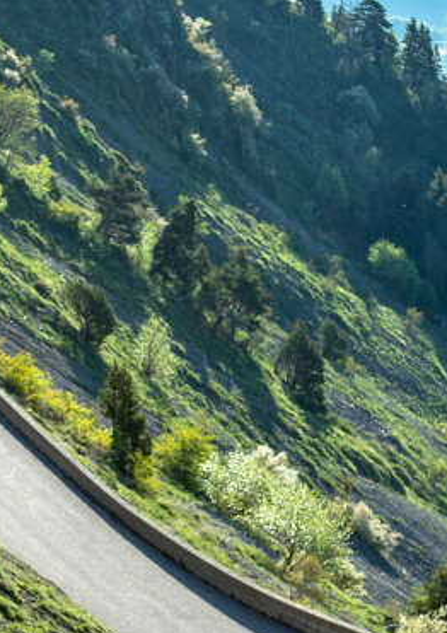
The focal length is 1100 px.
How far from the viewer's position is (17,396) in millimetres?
36062

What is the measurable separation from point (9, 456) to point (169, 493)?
25.8 ft

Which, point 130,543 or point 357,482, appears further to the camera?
point 357,482

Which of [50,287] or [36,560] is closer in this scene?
[36,560]

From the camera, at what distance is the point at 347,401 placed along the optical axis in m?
76.5

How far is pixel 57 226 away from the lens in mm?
69444

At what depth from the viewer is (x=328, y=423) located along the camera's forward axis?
70408 millimetres

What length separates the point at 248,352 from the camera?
238ft

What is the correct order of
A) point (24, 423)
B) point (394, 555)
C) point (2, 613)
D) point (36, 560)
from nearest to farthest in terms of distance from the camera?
point (2, 613) → point (36, 560) → point (24, 423) → point (394, 555)

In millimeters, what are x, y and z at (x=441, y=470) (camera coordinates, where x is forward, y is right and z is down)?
(75286, 14648, 10416)

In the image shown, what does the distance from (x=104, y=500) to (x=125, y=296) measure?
127ft

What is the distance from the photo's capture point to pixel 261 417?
63435 millimetres

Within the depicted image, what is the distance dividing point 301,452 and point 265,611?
35.5 m

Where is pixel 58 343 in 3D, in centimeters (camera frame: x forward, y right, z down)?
(5138, -776, 128)

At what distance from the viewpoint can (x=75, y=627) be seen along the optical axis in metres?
21.3

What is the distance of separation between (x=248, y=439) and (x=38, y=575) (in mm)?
35515

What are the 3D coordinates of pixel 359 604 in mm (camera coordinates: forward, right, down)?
(36269, 4465, 9512)

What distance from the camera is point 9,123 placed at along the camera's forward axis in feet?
231

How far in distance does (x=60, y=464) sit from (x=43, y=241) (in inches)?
1443

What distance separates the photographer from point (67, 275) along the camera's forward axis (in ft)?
209

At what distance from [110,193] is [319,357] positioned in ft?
56.5

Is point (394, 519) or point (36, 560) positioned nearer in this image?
point (36, 560)

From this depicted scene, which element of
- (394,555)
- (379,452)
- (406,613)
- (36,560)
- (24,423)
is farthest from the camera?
(379,452)
